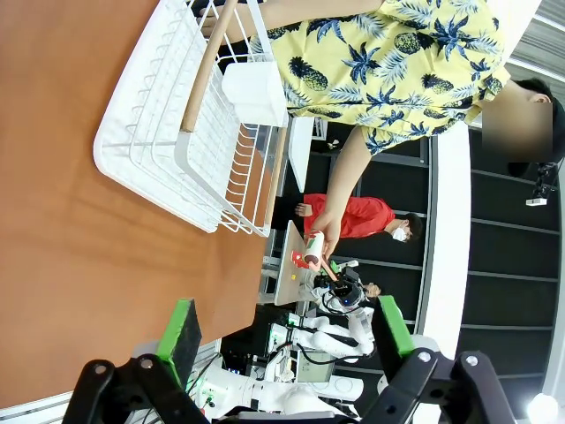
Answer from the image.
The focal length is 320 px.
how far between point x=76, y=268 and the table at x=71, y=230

5 centimeters

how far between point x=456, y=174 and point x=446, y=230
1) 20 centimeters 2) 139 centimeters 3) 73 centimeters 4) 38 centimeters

3

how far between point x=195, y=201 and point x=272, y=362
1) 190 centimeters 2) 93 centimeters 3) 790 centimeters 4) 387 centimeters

1

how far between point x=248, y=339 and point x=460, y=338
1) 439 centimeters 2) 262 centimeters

2

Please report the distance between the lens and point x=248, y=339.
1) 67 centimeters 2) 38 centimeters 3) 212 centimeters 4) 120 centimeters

3

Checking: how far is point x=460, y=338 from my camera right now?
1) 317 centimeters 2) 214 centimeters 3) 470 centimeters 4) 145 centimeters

1

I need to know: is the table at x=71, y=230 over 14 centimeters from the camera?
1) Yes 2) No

1

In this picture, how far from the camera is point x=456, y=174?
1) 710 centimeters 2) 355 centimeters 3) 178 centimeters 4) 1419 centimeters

2

